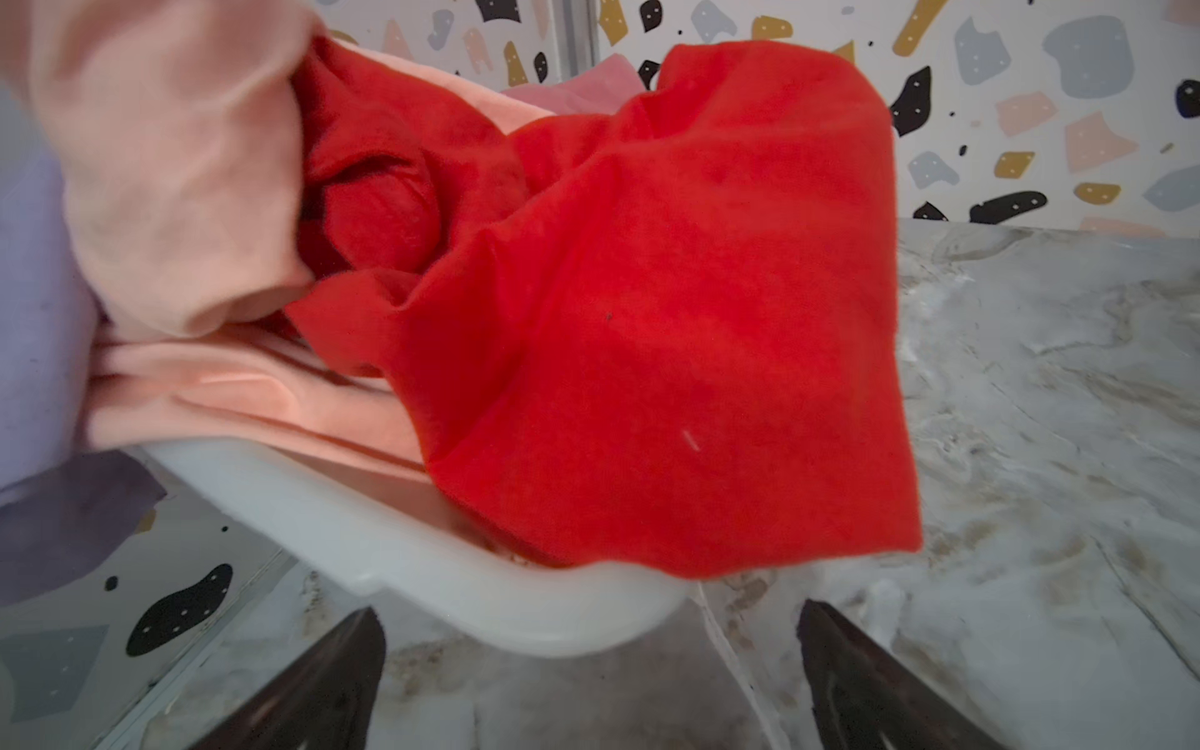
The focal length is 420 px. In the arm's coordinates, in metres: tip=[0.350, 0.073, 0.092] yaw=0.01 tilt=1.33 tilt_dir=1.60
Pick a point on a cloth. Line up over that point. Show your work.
Cloth: pixel (619, 310)
Spot straight below the gripper: (613, 735)
Gap right in the picture: about 0.012 m
Gap up in the picture: about 0.046 m
Picture right, in the arm's axes = (cos(yaw), sin(yaw)) = (cos(0.01), sin(0.01)) = (1.000, 0.010)
Picture up, in the arm's axes = (-sin(yaw), cos(yaw)) = (-0.010, 1.000)
Move = gap right * picture right + gap up * picture up = 0.012 * (1.000, 0.010) + 0.046 * (-0.010, 1.000) = (0.012, 0.046) m
New position = tip + move = (0.350, 0.073) + (0.012, 0.046) = (0.362, 0.119) m
Distance to move = sqrt(0.012^2 + 0.046^2) = 0.048 m
Lined up before the move (within 0.02 m)? 0.048 >= 0.02, so no
